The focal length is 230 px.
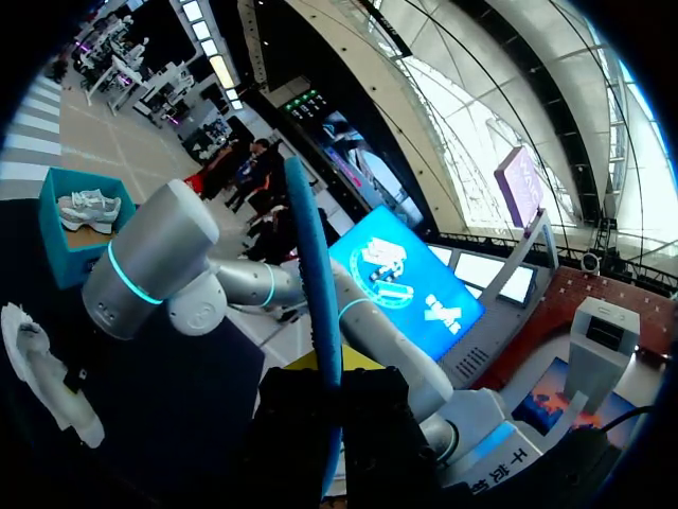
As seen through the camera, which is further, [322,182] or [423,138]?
[322,182]

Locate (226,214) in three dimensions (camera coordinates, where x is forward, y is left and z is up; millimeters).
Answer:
(4815, 2638, 1076)

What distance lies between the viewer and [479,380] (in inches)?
71.56

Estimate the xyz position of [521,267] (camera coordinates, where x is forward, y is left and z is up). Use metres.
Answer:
(2.229, -2.454, -0.104)

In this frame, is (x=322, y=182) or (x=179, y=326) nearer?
(x=179, y=326)

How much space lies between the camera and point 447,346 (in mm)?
1204

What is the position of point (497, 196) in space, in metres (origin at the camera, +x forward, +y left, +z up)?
(3.918, -3.576, 1.408)

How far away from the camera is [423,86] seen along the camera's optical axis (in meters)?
3.899

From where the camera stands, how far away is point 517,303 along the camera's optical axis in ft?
6.784

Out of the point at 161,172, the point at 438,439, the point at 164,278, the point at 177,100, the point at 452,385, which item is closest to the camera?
the point at 164,278

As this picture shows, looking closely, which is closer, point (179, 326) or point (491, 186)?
point (179, 326)

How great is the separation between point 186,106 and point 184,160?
197.2 centimetres

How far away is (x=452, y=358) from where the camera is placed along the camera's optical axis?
2342mm

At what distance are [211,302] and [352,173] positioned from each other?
21.144 feet

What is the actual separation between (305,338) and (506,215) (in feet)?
16.142

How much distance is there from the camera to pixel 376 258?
57.50 inches

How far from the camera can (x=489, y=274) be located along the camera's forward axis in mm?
2741

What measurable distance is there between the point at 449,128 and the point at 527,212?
3.735 m

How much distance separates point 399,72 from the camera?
3.990 m

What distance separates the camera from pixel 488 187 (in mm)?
4045

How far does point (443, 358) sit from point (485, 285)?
1.193 meters

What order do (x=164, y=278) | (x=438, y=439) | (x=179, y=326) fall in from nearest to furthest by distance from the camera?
(x=164, y=278), (x=179, y=326), (x=438, y=439)

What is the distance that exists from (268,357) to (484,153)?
215.74 inches
